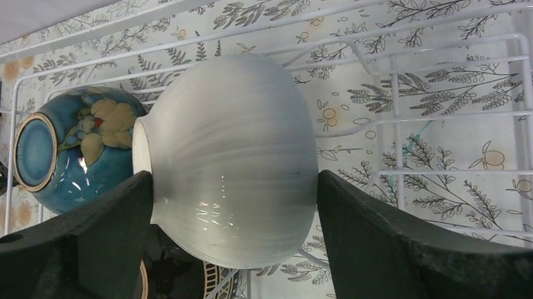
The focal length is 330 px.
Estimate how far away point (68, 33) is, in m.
0.398
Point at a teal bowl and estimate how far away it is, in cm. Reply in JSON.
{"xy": [73, 144], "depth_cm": 24.0}
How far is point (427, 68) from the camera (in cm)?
21.2
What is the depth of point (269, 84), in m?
0.145
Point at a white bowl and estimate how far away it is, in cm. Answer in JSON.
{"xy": [238, 164], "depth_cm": 13.2}
